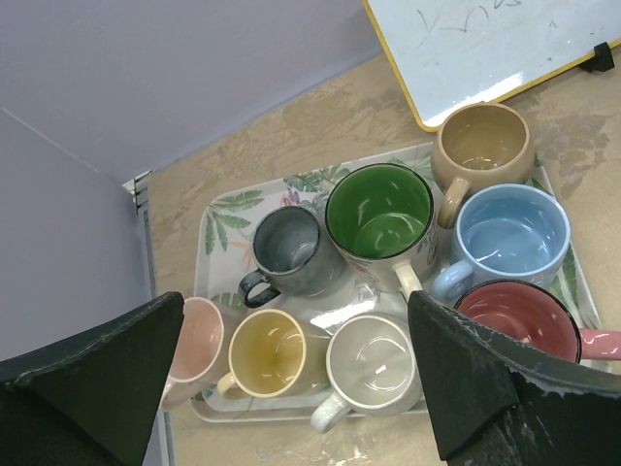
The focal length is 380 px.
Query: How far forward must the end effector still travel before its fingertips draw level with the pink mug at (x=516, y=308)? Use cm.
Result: About 8.2 cm.
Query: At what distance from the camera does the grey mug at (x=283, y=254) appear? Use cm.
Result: 46.0 cm, roughly.
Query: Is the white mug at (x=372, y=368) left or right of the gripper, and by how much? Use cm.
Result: Around 6.9 cm right.
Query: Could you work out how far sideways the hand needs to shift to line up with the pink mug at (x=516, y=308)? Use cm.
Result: Roughly 17.5 cm right for the pink mug at (x=516, y=308).
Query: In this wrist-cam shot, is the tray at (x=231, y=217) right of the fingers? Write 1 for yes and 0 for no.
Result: 0
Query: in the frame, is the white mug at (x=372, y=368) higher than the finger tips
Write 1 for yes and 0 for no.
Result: 0.
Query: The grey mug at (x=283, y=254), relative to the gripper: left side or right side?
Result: Left, that's it.
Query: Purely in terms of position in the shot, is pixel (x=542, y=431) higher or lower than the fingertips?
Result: Pixel (x=542, y=431) is lower in the shot.
